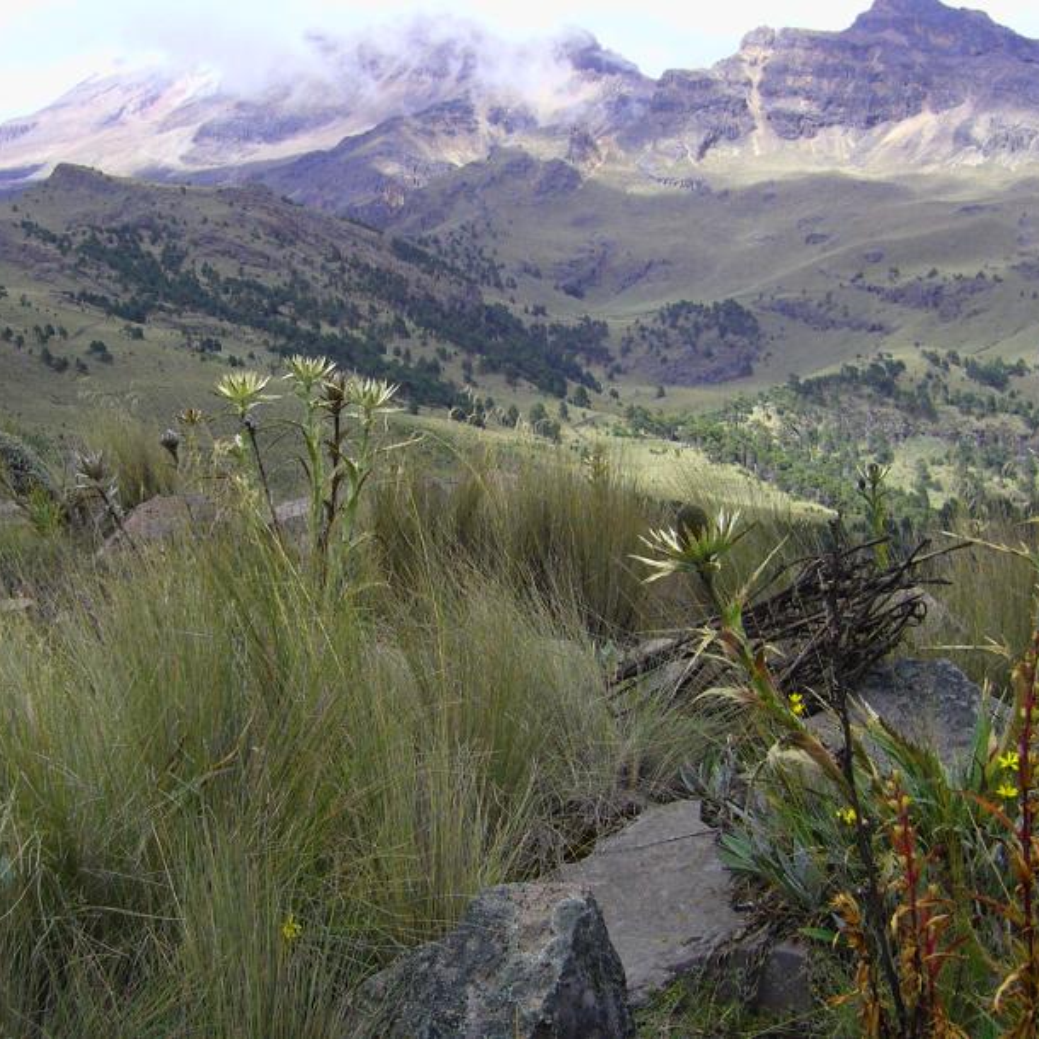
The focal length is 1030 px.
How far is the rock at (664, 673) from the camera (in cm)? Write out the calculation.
Edges: (618, 664), (717, 675)
Physical size ≈ 33.5 cm
Apparent size = sqrt((717 - 618)^2 + (675 - 664)^2) = 100 px
Distance = focal length * physical size / apparent size = 1030 * 33.5 / 100 = 345.1 cm
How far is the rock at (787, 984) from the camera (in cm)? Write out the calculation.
Edges: (784, 942), (783, 1017)
Physical size ≈ 15.2 cm
Apparent size = sqrt((784 - 783)^2 + (1017 - 942)^2) = 75 px
Distance = focal length * physical size / apparent size = 1030 * 15.2 / 75 = 208.7 cm
